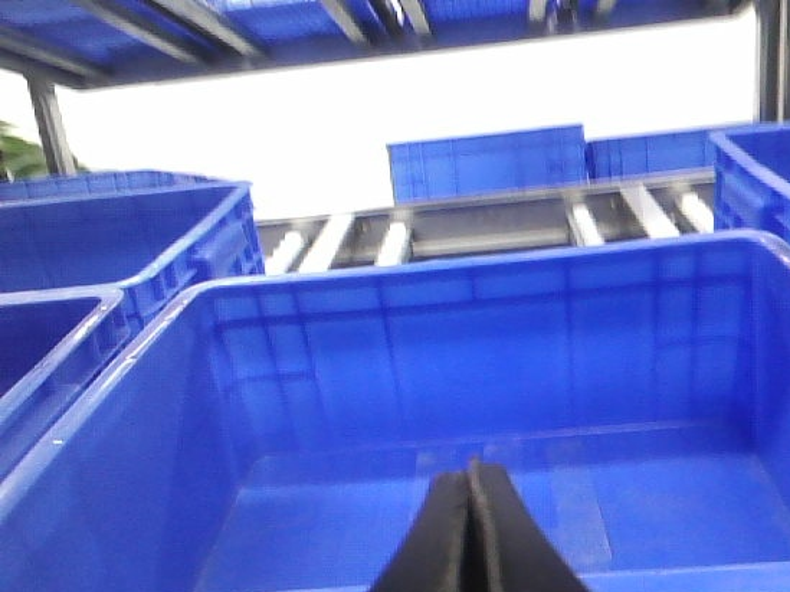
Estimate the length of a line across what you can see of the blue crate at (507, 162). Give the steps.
True size ≈ 42.8 cm
Opposite edges: (392, 174), (583, 154)
Size in the image = sqrt((583 - 392)^2 + (174 - 154)^2) = 192 px
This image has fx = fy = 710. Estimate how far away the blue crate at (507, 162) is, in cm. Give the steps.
Depth = focal length * true size / size in the image = 710 * 42.8 / 192 = 158.3 cm
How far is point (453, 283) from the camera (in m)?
0.524
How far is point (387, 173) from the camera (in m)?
1.610
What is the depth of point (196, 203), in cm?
85.0
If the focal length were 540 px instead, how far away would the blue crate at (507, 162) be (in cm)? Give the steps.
Depth = focal length * true size / size in the image = 540 * 42.8 / 192 = 120.4 cm
